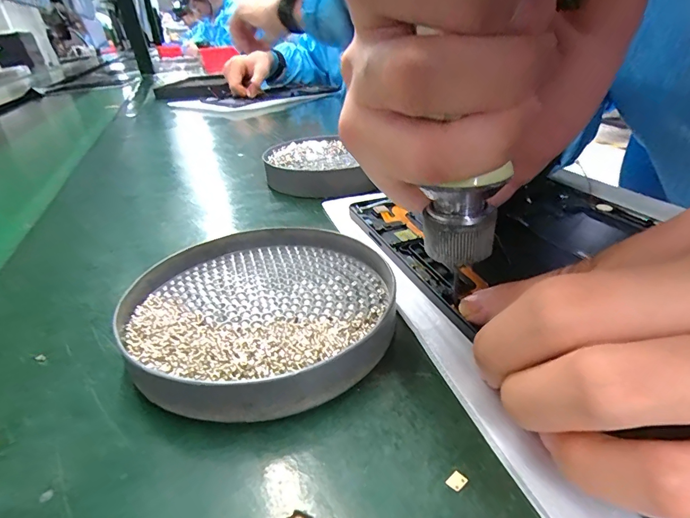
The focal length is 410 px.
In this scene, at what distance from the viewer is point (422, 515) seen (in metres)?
0.109

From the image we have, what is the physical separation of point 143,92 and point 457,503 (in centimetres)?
117.1

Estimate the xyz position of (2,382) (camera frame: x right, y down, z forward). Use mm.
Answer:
(-133, 48, 160)

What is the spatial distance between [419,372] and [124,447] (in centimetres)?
10.3

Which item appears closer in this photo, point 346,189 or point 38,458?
point 38,458

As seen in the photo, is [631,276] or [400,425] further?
[400,425]

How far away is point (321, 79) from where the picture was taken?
97.3 centimetres

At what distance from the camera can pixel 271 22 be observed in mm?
698

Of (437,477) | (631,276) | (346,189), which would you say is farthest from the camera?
(346,189)

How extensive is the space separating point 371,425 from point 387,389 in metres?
0.017

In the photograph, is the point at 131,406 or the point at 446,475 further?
the point at 131,406

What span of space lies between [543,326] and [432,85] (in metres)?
0.068

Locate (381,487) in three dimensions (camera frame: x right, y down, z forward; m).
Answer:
(0.010, 0.064, 0.115)

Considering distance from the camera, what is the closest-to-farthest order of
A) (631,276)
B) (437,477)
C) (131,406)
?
(631,276)
(437,477)
(131,406)

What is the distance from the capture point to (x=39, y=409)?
0.146 m

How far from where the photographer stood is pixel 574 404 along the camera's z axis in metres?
0.088

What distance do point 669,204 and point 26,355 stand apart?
35.8 centimetres

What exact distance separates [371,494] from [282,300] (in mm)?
93

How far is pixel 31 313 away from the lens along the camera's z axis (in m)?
0.199

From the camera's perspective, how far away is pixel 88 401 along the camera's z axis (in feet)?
0.495

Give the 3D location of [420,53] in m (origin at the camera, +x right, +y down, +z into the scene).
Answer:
(0.019, -0.053, 0.106)

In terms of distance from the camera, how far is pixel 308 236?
22.9cm

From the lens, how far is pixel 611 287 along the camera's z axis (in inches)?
3.80
